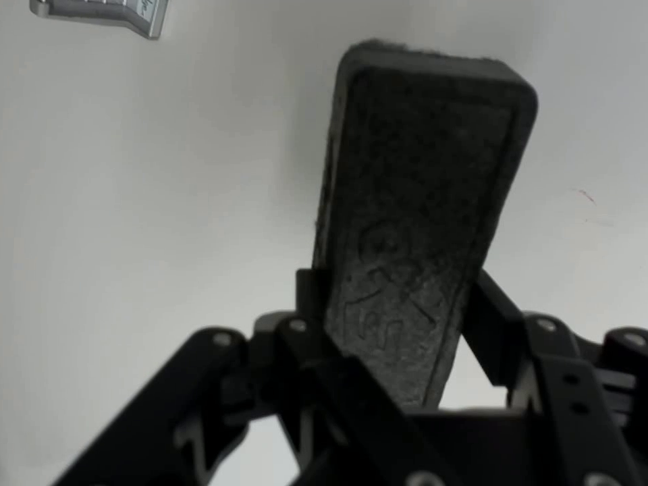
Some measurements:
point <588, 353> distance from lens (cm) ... 12.6
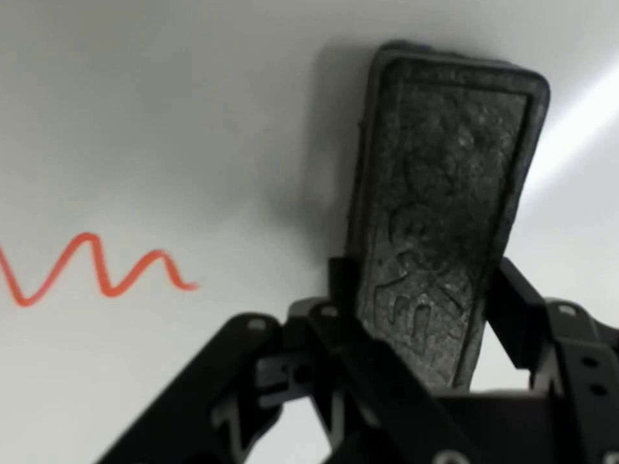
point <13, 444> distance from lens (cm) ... 22.4
